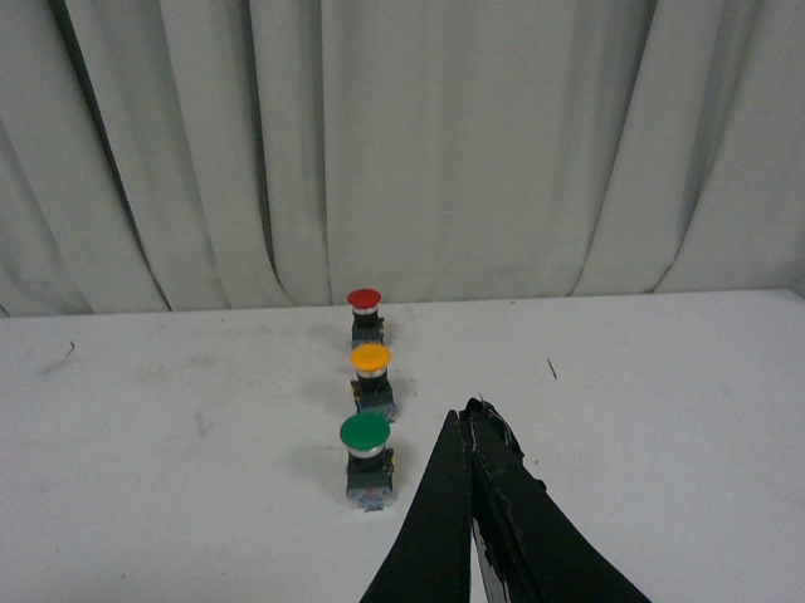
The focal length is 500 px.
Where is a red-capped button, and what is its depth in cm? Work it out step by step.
Location: (361, 298)
Endpoints: (347, 299), (380, 299)
Size in pixels = 380 - 347 = 33 px
Physical size ≈ 3.7 cm
Depth = focal length * physical size / size in pixels = 500 * 3.7 / 33 = 56.1 cm
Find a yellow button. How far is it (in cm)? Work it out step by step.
Location: (370, 357)
Endpoints: (351, 358), (390, 358)
Size in pixels = 390 - 351 = 39 px
Physical size ≈ 3.6 cm
Depth = focal length * physical size / size in pixels = 500 * 3.6 / 39 = 46.2 cm
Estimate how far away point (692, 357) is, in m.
0.576
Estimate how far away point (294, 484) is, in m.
0.433
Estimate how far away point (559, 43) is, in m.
0.508
